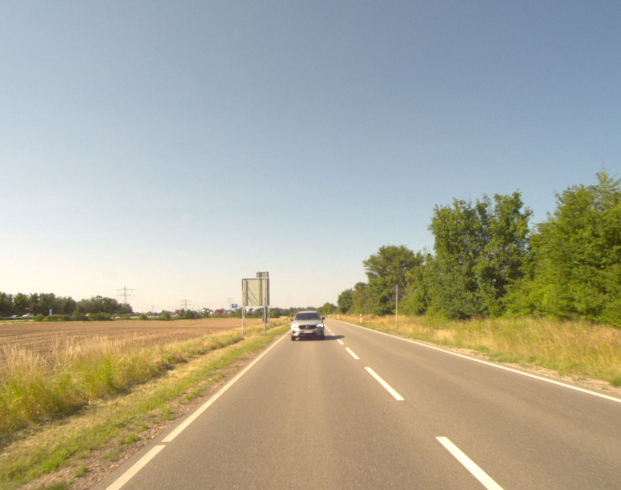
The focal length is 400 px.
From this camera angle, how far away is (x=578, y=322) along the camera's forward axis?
46.9ft

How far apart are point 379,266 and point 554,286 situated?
102ft

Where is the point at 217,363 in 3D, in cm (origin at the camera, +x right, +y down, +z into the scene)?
(-327, 414, 1333)

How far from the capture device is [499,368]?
10331 millimetres

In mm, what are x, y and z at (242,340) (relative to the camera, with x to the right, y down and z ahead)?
(-4216, 5942, 23808)

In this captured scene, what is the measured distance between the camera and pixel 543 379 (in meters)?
8.72

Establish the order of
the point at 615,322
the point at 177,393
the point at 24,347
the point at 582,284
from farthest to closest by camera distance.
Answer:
the point at 24,347
the point at 582,284
the point at 615,322
the point at 177,393

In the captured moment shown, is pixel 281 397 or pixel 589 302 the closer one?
pixel 281 397

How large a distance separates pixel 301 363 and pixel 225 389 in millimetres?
4308

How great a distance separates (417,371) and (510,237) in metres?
15.2

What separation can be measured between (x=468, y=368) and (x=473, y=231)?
1561 cm

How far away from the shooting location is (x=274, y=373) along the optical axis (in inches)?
414

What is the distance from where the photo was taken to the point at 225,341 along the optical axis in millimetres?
20449

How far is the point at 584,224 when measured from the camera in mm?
14524

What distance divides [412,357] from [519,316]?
847 cm

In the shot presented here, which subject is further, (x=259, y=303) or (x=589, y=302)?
(x=259, y=303)

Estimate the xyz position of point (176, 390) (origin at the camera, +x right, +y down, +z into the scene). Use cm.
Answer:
(-313, 341, 878)

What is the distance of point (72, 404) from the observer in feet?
23.1

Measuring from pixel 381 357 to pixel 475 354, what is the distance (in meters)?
3.29

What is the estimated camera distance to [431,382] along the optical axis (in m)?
8.39

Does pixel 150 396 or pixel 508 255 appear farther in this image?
pixel 508 255

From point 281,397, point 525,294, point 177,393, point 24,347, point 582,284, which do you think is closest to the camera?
point 281,397

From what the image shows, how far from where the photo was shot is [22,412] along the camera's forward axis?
19.0ft
